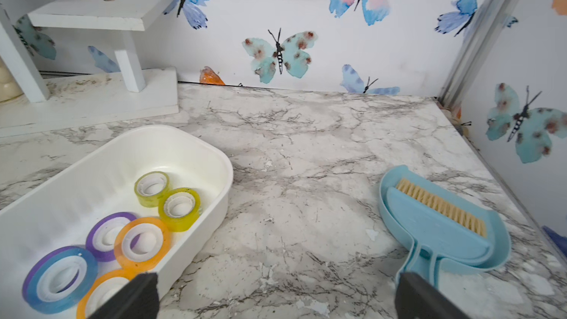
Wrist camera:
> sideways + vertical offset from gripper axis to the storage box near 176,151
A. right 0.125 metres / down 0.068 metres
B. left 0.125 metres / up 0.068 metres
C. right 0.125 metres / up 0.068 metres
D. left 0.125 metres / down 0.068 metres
D.
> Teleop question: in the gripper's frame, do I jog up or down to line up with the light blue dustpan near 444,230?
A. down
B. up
A.
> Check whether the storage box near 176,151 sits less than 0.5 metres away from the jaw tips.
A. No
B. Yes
B.
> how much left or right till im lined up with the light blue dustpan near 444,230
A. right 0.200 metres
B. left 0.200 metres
A.
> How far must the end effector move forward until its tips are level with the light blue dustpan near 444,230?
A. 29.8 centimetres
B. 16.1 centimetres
B.
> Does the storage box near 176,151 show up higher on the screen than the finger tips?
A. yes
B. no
A.
